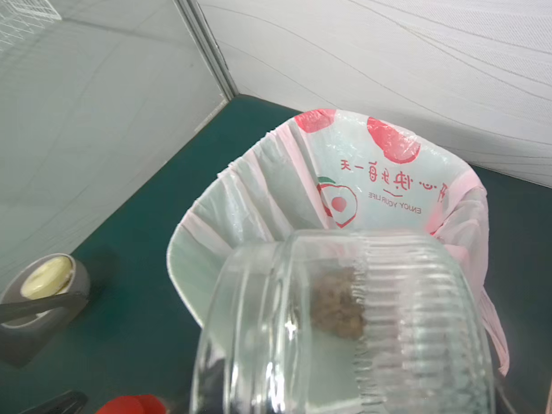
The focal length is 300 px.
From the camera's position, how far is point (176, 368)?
19.50 inches

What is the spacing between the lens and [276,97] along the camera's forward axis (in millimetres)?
789

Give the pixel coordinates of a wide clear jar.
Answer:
(344, 360)

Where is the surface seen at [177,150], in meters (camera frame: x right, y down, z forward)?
(-0.237, -0.135, 0.858)

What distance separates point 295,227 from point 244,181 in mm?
93

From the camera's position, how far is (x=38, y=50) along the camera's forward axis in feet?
2.050

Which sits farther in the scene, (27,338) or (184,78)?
(184,78)

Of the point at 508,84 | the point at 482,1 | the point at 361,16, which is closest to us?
the point at 482,1

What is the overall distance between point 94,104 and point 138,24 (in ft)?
0.584

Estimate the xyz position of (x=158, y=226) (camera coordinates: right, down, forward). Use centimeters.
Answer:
(-22.3, 3.6, 68.1)

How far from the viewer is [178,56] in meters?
0.779

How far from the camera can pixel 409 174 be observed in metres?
0.261

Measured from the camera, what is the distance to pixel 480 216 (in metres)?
0.191

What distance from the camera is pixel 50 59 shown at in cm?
63.9

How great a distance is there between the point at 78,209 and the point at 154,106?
26.0cm

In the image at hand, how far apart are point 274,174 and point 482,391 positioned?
28.0 cm

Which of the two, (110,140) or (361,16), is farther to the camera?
(110,140)

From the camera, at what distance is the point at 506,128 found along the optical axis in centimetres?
42.8
